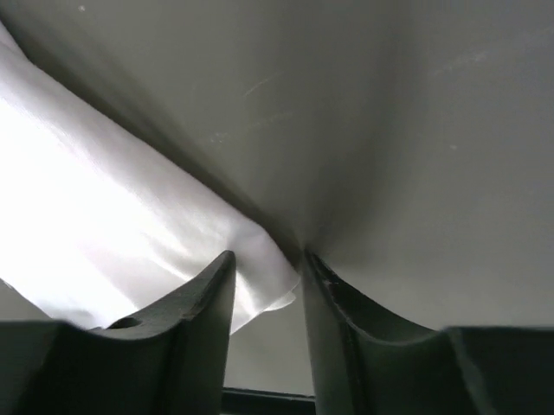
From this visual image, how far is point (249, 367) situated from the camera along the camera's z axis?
225 millimetres

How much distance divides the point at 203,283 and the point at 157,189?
0.177ft

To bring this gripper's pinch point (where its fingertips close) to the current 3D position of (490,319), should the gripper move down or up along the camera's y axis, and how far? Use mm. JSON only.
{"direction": "down", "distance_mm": 26}

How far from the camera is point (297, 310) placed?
17.6 cm

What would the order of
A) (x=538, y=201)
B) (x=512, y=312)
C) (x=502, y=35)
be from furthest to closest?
(x=512, y=312)
(x=538, y=201)
(x=502, y=35)

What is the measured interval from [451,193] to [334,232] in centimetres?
4.6

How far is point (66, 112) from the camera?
13.0 cm

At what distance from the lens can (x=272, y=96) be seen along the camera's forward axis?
0.372 ft

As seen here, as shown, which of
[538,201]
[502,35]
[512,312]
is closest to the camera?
[502,35]

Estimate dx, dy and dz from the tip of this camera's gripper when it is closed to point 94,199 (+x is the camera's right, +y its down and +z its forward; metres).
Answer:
(-0.078, -0.025, 0.001)

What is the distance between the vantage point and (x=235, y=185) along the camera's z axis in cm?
14.0

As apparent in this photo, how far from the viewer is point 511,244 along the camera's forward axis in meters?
0.118

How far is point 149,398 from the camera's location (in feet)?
0.182

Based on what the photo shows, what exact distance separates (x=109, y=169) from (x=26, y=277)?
0.144 metres

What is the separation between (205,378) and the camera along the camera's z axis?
85 mm

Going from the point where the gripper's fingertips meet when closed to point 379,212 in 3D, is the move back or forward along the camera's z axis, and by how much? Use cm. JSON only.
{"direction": "back", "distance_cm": 2.2}

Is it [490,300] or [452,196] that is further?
[490,300]

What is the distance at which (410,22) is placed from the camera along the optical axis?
0.090 m

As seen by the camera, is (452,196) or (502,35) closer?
(502,35)

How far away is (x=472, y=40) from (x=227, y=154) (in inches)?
3.41

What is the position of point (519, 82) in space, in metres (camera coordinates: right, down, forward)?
(0.066, -0.035, 0.091)

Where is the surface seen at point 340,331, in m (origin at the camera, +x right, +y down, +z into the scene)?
(0.013, 0.025, 0.069)

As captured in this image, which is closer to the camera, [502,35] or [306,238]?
[502,35]

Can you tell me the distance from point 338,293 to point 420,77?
0.217 feet

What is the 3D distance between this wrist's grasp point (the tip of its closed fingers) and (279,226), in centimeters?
1.5

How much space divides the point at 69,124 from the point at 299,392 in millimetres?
206

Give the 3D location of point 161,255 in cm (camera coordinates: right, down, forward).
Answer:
(-5.5, 2.1, 16.0)
